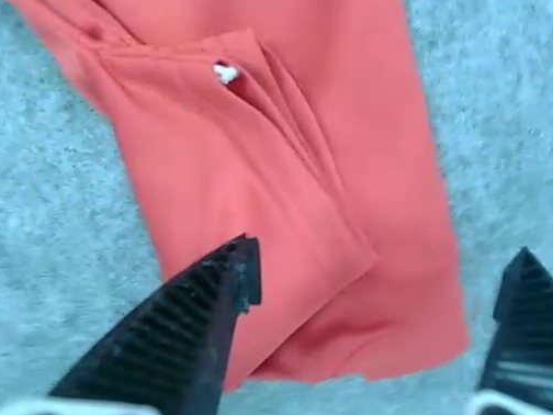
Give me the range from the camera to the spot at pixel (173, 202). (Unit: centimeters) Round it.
About 20 cm
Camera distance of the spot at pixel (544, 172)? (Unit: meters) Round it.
About 0.21 m
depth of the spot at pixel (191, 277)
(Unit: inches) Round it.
About 4 in
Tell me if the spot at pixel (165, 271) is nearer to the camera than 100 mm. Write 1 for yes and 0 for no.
0
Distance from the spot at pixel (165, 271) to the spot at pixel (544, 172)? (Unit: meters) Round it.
About 0.17 m
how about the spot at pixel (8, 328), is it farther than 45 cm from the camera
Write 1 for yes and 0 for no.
0
